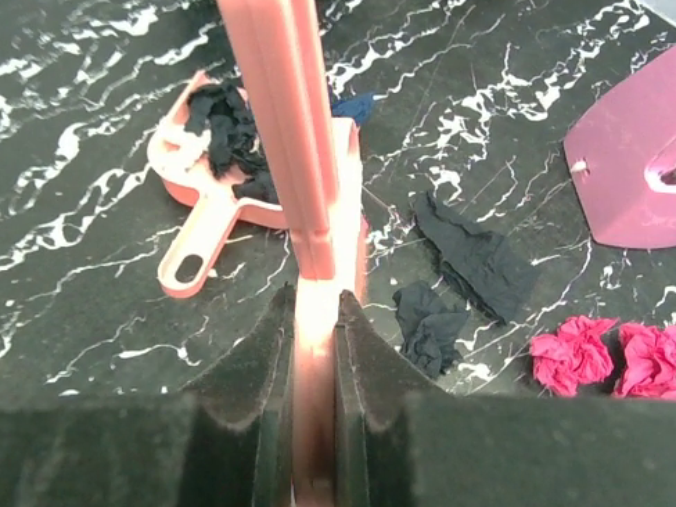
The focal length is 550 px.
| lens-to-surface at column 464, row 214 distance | 416 millimetres |
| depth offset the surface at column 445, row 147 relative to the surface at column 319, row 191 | 344 millimetres |
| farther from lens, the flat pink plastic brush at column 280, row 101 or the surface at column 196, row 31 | the surface at column 196, row 31 |
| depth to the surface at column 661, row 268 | 413 millimetres |
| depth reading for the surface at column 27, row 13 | 462 millimetres |
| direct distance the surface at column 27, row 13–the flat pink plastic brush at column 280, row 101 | 507 millimetres |
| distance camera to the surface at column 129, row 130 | 418 millimetres |
